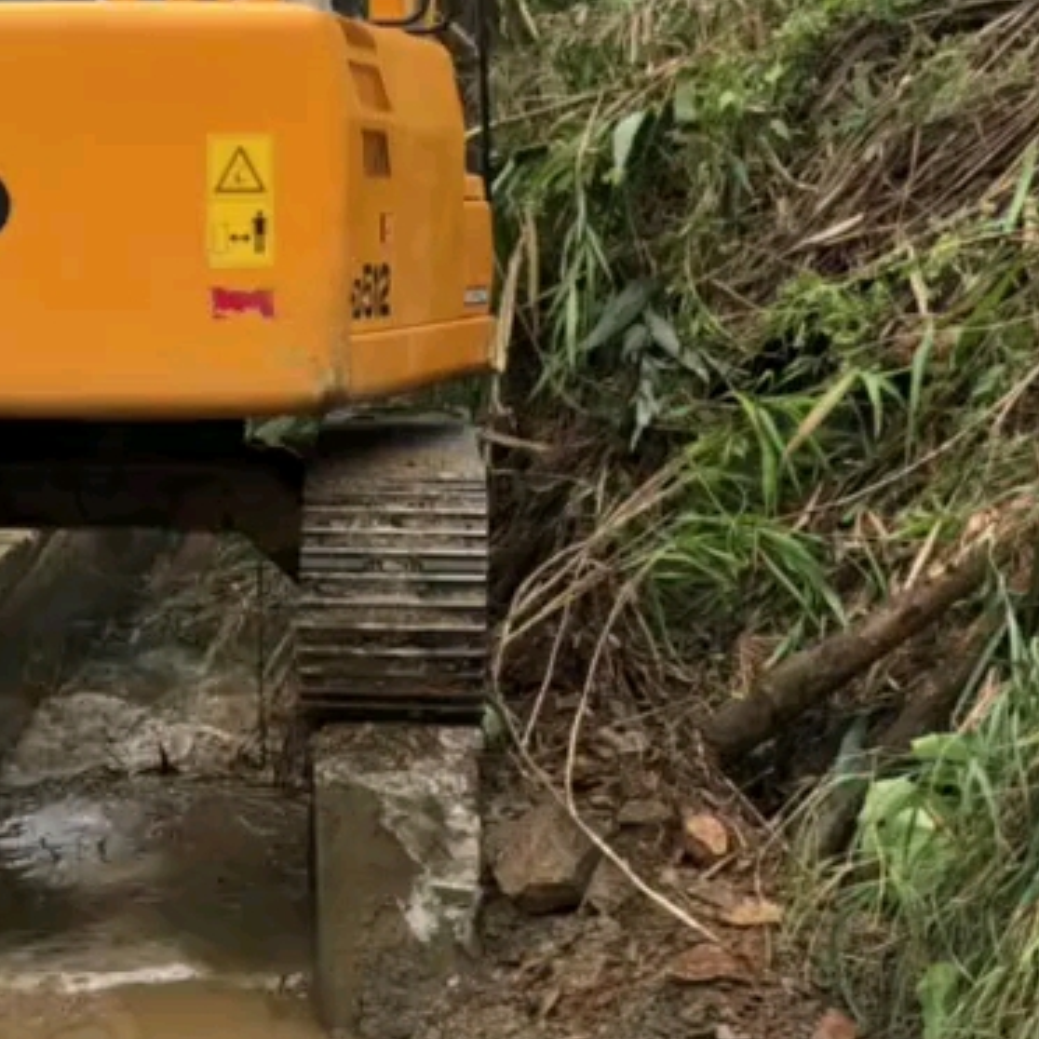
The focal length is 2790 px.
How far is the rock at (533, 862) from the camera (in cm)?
552.0
